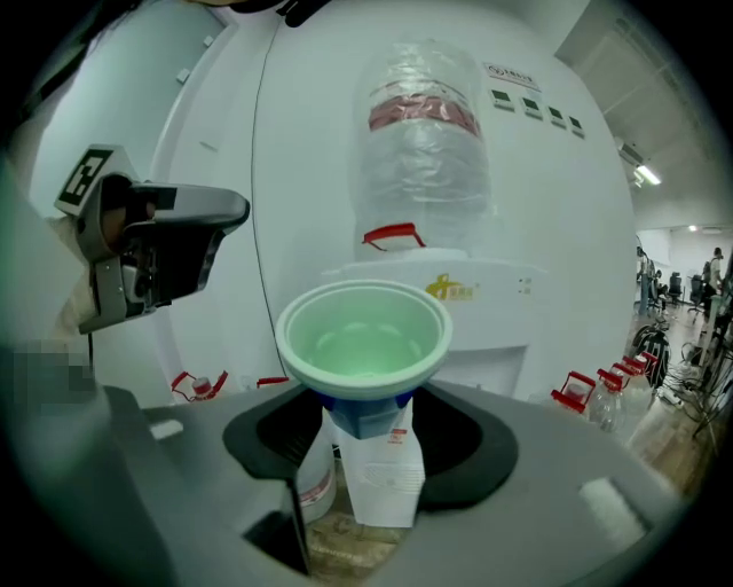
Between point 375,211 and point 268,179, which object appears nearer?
point 375,211

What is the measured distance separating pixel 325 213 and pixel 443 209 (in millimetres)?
367

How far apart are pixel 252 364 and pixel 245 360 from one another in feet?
0.128

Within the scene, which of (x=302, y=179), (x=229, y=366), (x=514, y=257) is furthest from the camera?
(x=229, y=366)

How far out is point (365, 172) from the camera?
0.854 ft

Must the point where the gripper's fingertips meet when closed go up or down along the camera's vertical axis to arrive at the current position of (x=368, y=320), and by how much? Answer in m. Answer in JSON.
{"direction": "up", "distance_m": 0.036}

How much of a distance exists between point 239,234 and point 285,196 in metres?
0.230

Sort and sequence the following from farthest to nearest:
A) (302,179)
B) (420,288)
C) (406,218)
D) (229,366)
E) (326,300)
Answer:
(229,366), (302,179), (406,218), (420,288), (326,300)

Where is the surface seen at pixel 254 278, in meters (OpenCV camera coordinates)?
(-0.398, -0.049, 0.550)

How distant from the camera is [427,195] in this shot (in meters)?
0.222

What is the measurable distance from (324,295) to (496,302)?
18.7 cm

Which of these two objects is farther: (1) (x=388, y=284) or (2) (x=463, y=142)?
(2) (x=463, y=142)

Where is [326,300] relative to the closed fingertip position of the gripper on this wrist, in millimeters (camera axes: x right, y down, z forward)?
(-16, -48, -8)

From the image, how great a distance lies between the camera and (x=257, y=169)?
494mm

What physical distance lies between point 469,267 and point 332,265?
0.397 meters

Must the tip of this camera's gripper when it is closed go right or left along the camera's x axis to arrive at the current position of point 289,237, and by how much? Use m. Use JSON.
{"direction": "left", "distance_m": 0.241}

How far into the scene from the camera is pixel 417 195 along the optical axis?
8.98 inches

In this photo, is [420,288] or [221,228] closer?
[221,228]

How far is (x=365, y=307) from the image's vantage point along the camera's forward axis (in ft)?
0.333

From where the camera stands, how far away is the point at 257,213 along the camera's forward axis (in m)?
0.518

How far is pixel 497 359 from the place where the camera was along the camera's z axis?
20.2 centimetres

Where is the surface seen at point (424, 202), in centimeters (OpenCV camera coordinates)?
(8.3, -13.0, 22.9)

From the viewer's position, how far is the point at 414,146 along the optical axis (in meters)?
0.199

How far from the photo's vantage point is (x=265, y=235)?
0.524 m

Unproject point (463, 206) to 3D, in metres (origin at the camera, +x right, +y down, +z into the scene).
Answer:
(0.138, -0.122, 0.215)

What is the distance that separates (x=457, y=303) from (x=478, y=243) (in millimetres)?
128

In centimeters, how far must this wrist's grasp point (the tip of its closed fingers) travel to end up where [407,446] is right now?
28.0
